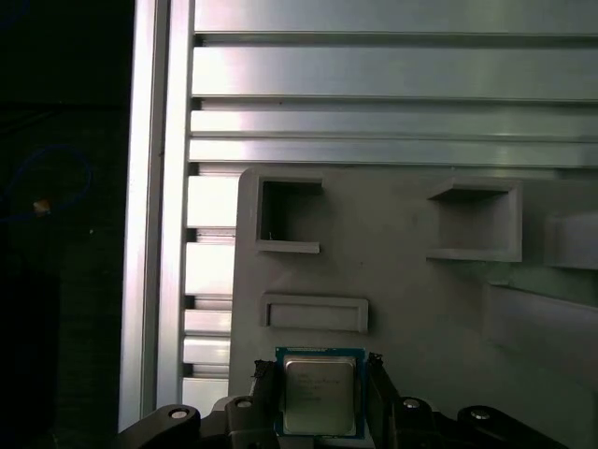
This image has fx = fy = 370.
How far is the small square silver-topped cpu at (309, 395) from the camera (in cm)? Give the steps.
Physical size ≈ 2.8 cm
Opposite edges: (285, 395), (354, 396)
Apparent size = √((354 - 285)² + (396 - 395)²) = 69 px
Distance = focal length · physical size / apparent size = 370 · 2.8 / 69 = 15.0 cm
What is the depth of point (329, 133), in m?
0.223
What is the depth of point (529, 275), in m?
0.210
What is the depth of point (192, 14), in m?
0.225
